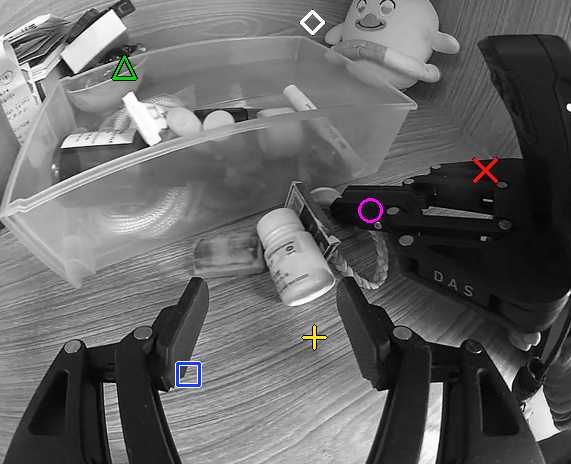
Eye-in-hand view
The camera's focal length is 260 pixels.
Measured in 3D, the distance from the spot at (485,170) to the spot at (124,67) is 0.287 meters.
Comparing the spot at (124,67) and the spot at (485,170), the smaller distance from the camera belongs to the spot at (485,170).
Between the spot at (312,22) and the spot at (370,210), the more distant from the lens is the spot at (312,22).
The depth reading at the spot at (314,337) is 0.132 meters.
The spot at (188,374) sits 0.111 meters from the camera.
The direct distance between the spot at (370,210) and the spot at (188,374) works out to 0.134 meters.
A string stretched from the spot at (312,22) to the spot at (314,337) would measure 0.425 meters.
